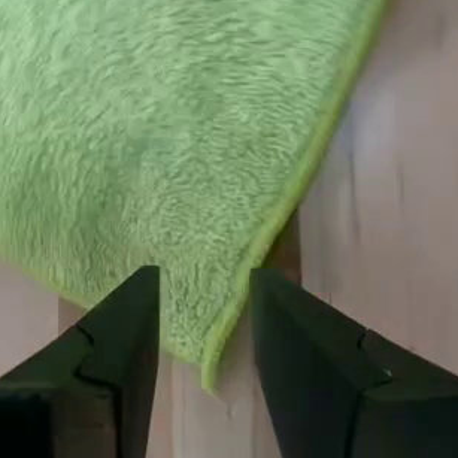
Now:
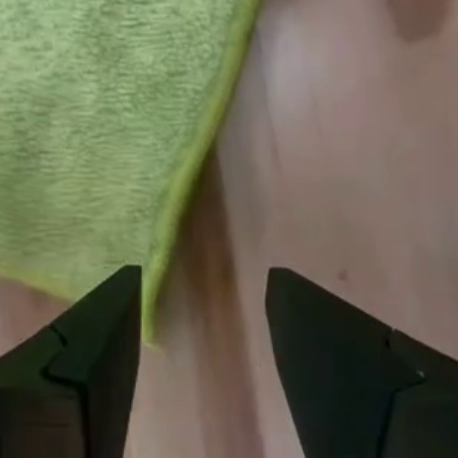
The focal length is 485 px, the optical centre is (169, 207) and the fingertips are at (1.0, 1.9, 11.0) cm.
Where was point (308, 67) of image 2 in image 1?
[397, 146]
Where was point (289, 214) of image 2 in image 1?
[365, 283]
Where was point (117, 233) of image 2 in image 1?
[193, 279]
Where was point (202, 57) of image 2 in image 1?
[295, 122]
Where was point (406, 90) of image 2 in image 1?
out of view
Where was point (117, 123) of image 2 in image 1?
[205, 173]
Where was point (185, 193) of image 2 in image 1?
[265, 249]
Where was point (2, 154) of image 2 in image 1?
[90, 187]
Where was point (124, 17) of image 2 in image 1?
[224, 74]
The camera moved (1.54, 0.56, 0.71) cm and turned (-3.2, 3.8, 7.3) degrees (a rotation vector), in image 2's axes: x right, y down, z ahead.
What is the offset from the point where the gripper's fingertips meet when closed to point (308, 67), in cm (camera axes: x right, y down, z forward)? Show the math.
In image 1: (397, 146)
Lens distortion: small
With the camera's turn undone = (397, 146) rotated by (3.2, -3.8, -7.3) degrees = (350, 94)
Parallax in x = 350 - 308 = 42 px
Pixels from centre = 350 - 169 = 181 px
Depth = (focal length * move right - pixels from centre * move ahead) / parallax = (485 * 1.54 - 181 * 0.71) / 42 = (746.9 - 128.51) / 42 = 618.39 / 42 = 14.7 cm
Right of the camera = (x - centre x) * depth / focal length = (308 - 169) * 14.7 / 485 = 4.2 cm
Down from the camera = (y - centre y) * depth / focal length = (67 - 207) * 14.7 / 485 = -4.2 cm
Offset = (right, down, depth) - fingertips = (4.2, -4.2, 14.7) - (1.0, 1.9, 11.0) = (3.2, -6.1, 3.7) cm
Between the fingers? no
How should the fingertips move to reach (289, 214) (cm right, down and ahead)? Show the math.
In image 1: (365, 283)
Lens distortion: small
With the camera's turn undone = (365, 283) rotated by (3.2, -3.8, -7.3) degrees = (334, 231)
Parallax in x = 334 - 289 = 45 px
Pixels from centre = 334 - 169 = 165 px
Depth = (focal length * move right - pixels from centre * move ahead) / parallax = (485 * 1.54 - 165 * 0.71) / 45 = (746.9 - 117.15) / 45 = 629.75 / 45 = 14.0 cm
Right of the camera = (x - centre x) * depth / focal length = (289 - 169) * 14.0 / 485 = 3.5 cm
Down from the camera = (y - centre y) * depth / focal length = (214 - 207) * 14.0 / 485 = 0.2 cm
Offset = (right, down, depth) - fingertips = (3.5, 0.2, 14.0) - (1.0, 1.9, 11.0) = (2.5, -1.7, 3.0) cm
Between the fingers? no
